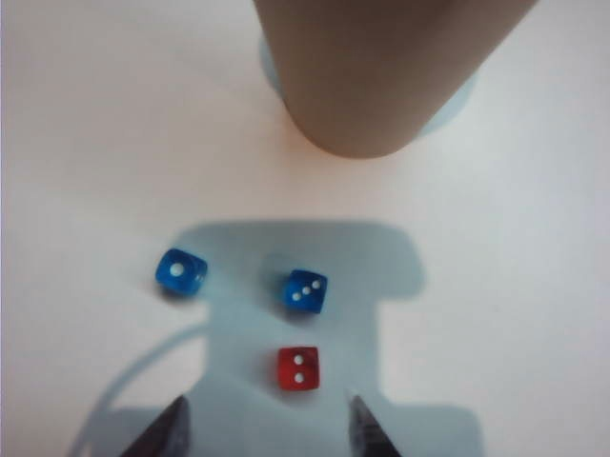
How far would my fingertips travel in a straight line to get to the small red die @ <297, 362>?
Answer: Straight-line range from the fingertips to the small red die @ <297, 362>: 1.2in.
